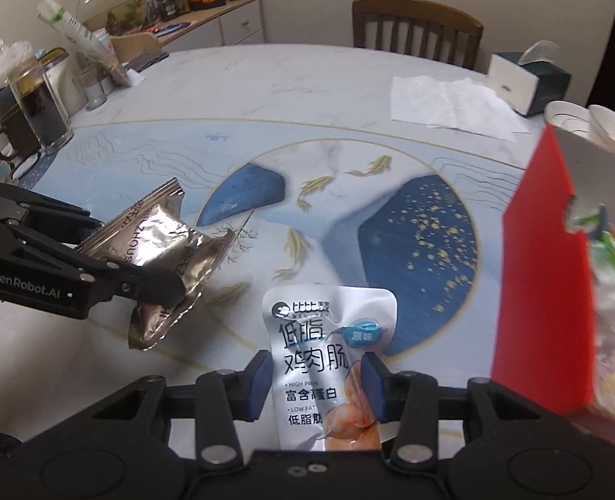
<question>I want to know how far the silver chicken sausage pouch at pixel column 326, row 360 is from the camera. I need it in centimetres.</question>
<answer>About 13.8 cm from the camera.</answer>
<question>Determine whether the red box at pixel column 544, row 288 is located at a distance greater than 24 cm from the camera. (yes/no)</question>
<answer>No</answer>
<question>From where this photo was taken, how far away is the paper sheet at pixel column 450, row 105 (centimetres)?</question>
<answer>It's 39.4 cm away.</answer>
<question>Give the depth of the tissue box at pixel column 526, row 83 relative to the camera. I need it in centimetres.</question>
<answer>35.4 cm, roughly.</answer>
